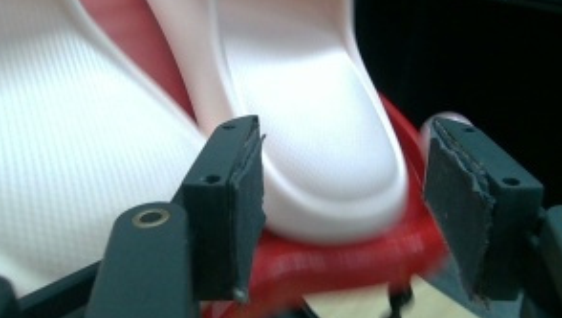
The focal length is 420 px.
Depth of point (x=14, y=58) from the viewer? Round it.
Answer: The camera is 15 centimetres from point (x=14, y=58).
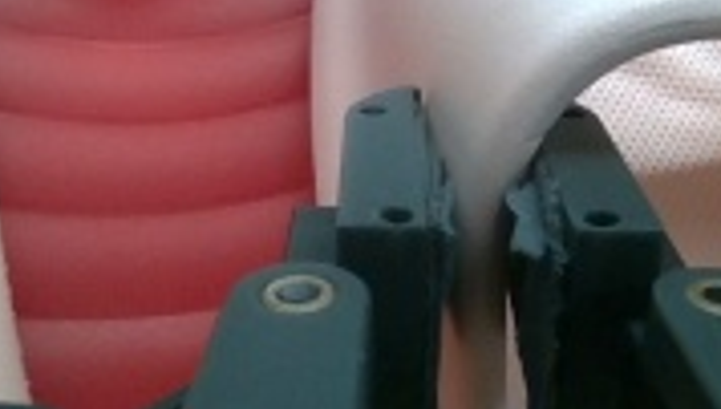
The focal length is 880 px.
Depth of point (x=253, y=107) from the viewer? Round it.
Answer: The camera is 18 centimetres from point (x=253, y=107).
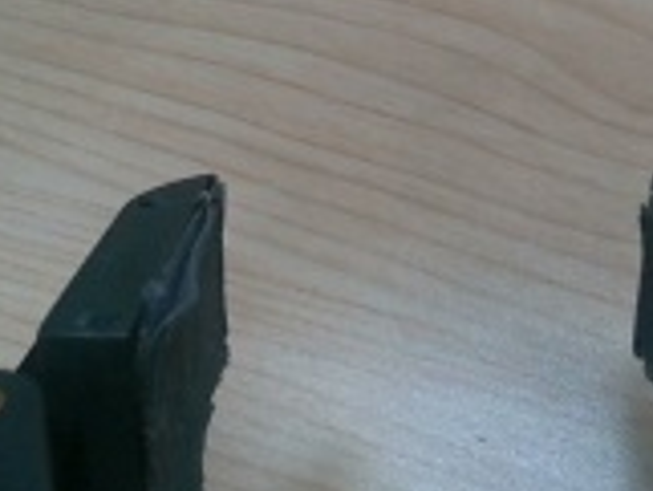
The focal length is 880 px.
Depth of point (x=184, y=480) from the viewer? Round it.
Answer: The camera is 8 centimetres from point (x=184, y=480).
